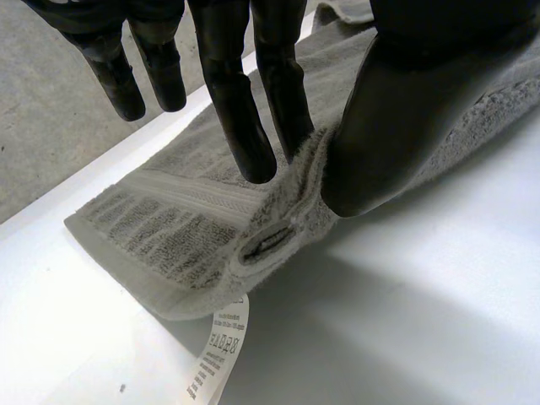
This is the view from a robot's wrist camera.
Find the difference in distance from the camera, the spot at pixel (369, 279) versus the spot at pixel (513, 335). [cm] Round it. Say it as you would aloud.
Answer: Four centimetres.
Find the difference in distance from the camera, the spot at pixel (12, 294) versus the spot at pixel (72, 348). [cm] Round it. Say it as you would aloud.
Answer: Ten centimetres.
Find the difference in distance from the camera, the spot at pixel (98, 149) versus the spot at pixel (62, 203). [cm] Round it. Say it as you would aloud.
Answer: Eighteen centimetres.
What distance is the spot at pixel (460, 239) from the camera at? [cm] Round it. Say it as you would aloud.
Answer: Fifteen centimetres.
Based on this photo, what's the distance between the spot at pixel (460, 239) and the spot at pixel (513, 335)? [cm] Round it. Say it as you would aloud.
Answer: Five centimetres.
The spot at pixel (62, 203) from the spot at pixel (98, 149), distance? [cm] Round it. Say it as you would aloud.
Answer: Twenty-one centimetres.
